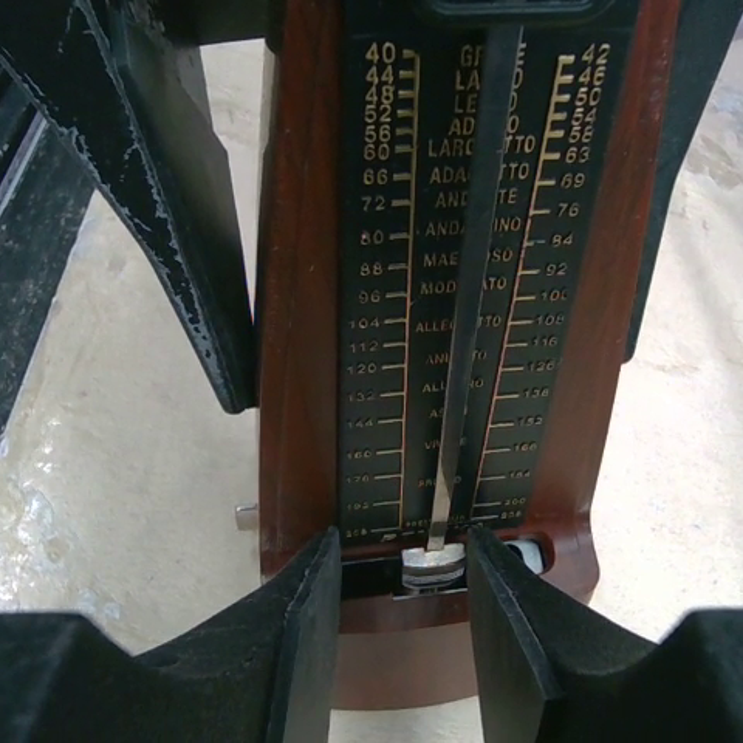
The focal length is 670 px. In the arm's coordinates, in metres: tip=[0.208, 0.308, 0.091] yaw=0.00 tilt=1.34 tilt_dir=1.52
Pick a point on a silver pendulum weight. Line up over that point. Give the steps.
Silver pendulum weight: at (432, 567)
Going straight down, the gripper lands at: (403, 545)
Offset right in the image ≈ 0.007 m
Offset up in the image ≈ -0.004 m
Image right, in the arm's axes = (cos(yaw), sin(yaw)) = (cos(0.00), sin(0.00)) = (1.000, 0.000)
Image up, in the arm's axes = (-sin(yaw), cos(yaw)) = (0.000, 1.000)
Move = offset right × image right + offset up × image up = 0.007 × (1.000, 0.000) + (-0.004) × (0.000, 1.000) = (0.007, -0.004) m
Target = tip + move = (0.208, 0.308) + (0.007, -0.004) = (0.215, 0.304) m
Distance to move = √(0.007² + (-0.004)²) = 0.008 m
Lined up before the move (within 0.02 m)? 0.008 < 0.02, so yes
